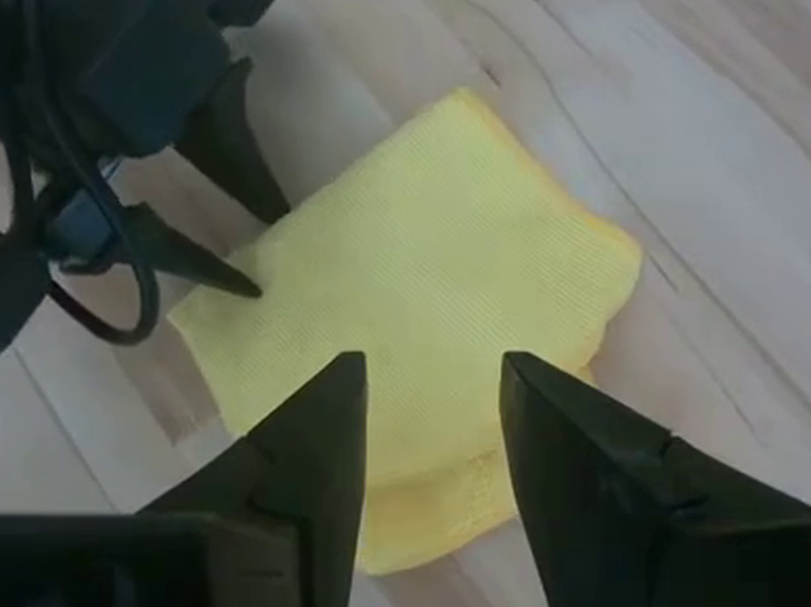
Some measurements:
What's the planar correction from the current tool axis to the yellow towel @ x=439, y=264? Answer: 0.7 inches to the right, 1.8 inches down
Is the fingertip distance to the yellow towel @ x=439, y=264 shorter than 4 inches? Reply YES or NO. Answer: NO
